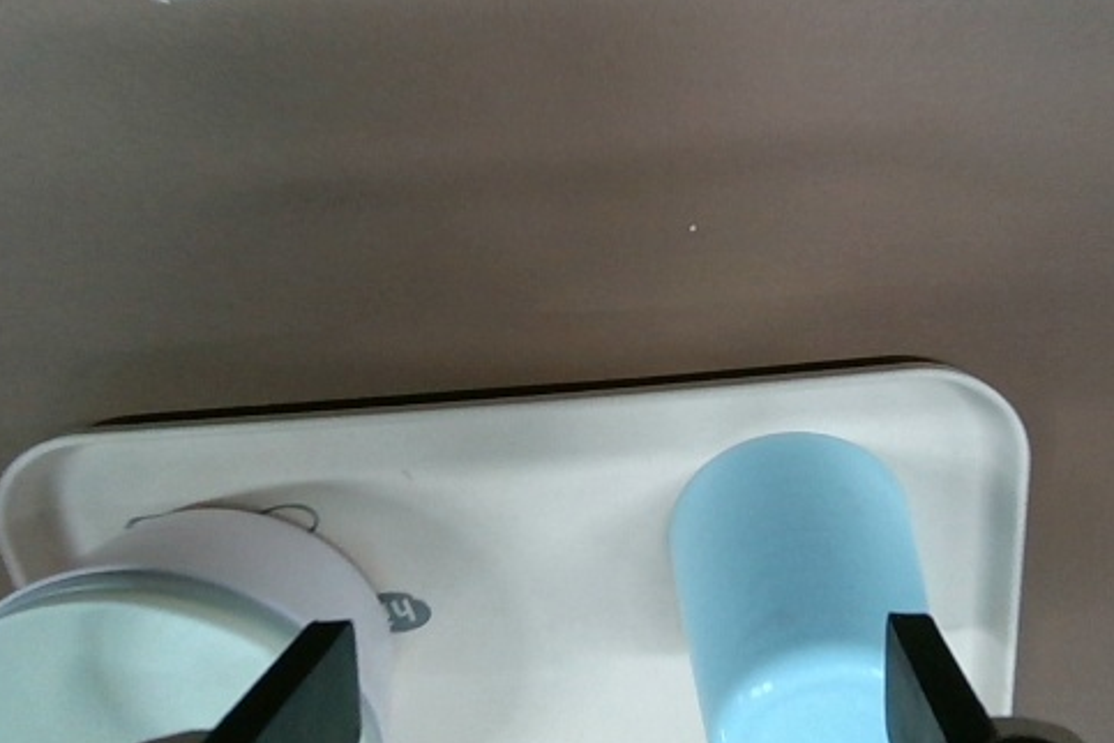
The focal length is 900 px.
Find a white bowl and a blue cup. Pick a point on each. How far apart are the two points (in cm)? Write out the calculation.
White bowl: at (169, 656), depth ≈ 22.4 cm
Blue cup: at (806, 621), depth ≈ 21.2 cm
Offset across the image ≈ 16.0 cm
Depth offset = 22.4 - 21.2 = 1.2 cm
Straight-line distance = √(offset across the image² + depth offset²) = √(16.0² + 1.2²) = 16.0 cm
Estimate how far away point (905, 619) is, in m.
0.14
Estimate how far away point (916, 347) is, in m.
0.27
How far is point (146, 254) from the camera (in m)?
0.25
